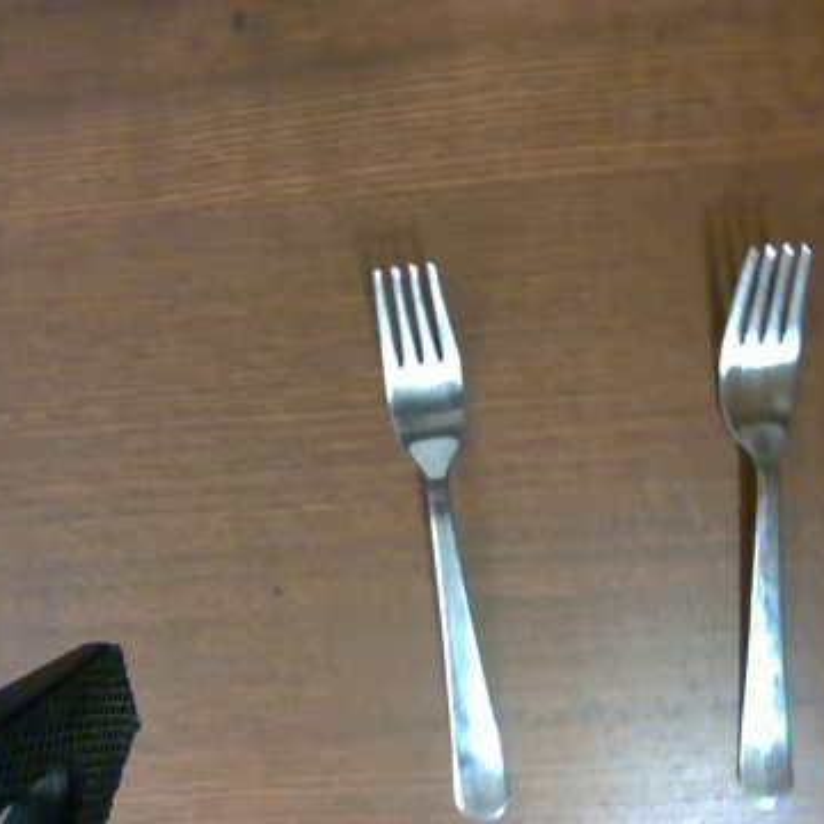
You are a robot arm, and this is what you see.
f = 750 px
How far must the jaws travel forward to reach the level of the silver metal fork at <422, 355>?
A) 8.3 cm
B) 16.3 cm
B
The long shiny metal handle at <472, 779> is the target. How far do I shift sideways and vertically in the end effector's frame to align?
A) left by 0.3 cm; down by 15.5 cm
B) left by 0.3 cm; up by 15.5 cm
A
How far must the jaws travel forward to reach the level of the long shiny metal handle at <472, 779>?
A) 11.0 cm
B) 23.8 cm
A
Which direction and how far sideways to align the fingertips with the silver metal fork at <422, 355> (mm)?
Left by 20 mm
